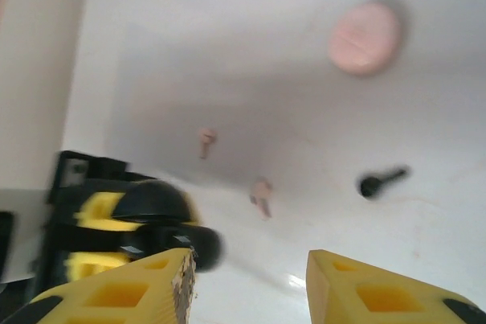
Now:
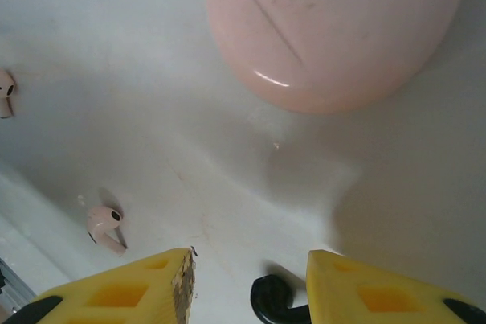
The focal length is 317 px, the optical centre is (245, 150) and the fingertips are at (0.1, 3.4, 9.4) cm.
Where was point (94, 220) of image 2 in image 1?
[257, 188]
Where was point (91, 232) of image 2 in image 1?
[255, 195]
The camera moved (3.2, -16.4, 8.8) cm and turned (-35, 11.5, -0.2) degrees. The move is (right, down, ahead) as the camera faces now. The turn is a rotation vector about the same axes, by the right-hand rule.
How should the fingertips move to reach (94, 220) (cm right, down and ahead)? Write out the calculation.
Same point in image 1: (257, 188)
Lens distortion: small
Without the rotation = (257, 188) rotated by (35, -11.5, 0.2) degrees = (188, -22)
Shift in y = -22 − 220 = -242 px
Pixels from centre = -22 − 150 = -172 px
Depth = (focal length × move down − pixels from centre × move ahead) ÷ shift = (317 × (-16.4) − (-172) × 8.8) ÷ (-242) = (-5198.8 − (-1513.6)) ÷ (-242) = -3685.2 ÷ (-242) = 15.2 cm
Right of the camera = (x − centre x) × depth ÷ focal length = (94 − 245) × 15.2 ÷ 317 = -7.2 cm
Down from the camera = (y − centre y) × depth ÷ focal length = (220 − 150) × 15.2 ÷ 317 = 3.4 cm
Offset = (right, down, depth) − fingertips = (-7.2, 3.4, 15.2) − (0.1, 3.4, 9.4) = (-7.3, 0.0, 5.8) cm
If I closed now, would that point be between the fingertips? no
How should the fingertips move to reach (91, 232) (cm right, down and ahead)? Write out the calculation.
Same point in image 1: (255, 195)
Lens distortion: small
Without the rotation = (255, 195) rotated by (35, -11.5, 0.2) degrees = (186, -13)
Shift in y = -13 − 232 = -245 px
Pixels from centre = -13 − 150 = -163 px
Depth = (focal length × move down − pixels from centre × move ahead) ÷ shift = (317 × (-16.4) − (-163) × 8.8) ÷ (-245) = (-5198.8 − (-1434.4)) ÷ (-245) = -3764.4 ÷ (-245) = 15.4 cm
Right of the camera = (x − centre x) × depth ÷ focal length = (91 − 245) × 15.4 ÷ 317 = -7.5 cm
Down from the camera = (y − centre y) × depth ÷ focal length = (232 − 150) × 15.4 ÷ 317 = 4.0 cm
Offset = (right, down, depth) − fingertips = (-7.5, 4.0, 15.4) − (0.1, 3.4, 9.4) = (-7.6, 0.6, 6.0) cm
If I closed now, would that point be between the fingertips? no
